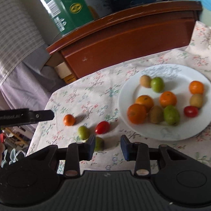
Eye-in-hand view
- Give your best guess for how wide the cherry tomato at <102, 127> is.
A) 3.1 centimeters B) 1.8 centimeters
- A
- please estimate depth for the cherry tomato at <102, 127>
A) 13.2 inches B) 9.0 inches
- B
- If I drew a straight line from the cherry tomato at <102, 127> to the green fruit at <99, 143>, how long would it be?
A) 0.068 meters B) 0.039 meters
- B
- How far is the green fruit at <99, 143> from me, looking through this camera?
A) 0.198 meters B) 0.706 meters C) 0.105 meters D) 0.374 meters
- A
